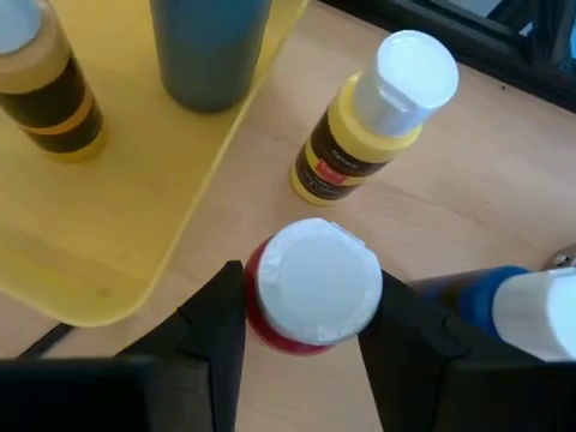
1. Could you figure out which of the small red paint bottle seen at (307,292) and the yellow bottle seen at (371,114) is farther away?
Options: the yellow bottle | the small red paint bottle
the yellow bottle
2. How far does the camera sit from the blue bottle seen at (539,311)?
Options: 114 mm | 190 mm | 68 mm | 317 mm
114 mm
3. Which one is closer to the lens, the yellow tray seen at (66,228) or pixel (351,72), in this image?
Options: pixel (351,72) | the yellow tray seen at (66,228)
the yellow tray seen at (66,228)
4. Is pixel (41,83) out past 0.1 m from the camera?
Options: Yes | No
Yes
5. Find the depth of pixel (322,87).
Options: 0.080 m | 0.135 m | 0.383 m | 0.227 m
0.227 m
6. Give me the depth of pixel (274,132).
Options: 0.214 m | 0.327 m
0.214 m
